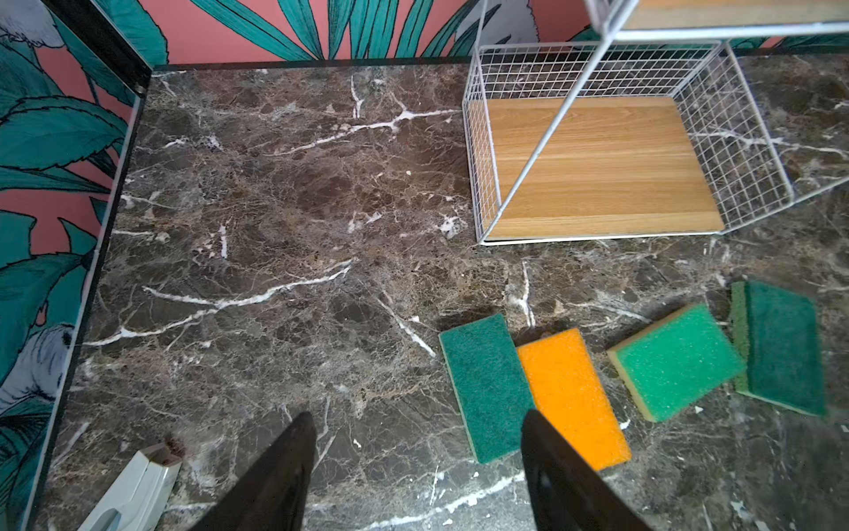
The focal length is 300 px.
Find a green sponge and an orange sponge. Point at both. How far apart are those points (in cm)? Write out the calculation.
Green sponge: at (482, 358), depth ≈ 29.8 cm
Orange sponge: at (567, 391), depth ≈ 29.2 cm
Offset across the image ≈ 8.7 cm
Depth offset = 29.8 - 29.2 = 0.6 cm
Total distance = √(offset across the image² + depth offset²) = √(8.7² + 0.6²) = 8.7 cm
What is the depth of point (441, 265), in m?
0.349
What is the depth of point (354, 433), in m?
0.294
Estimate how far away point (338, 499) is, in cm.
27.7
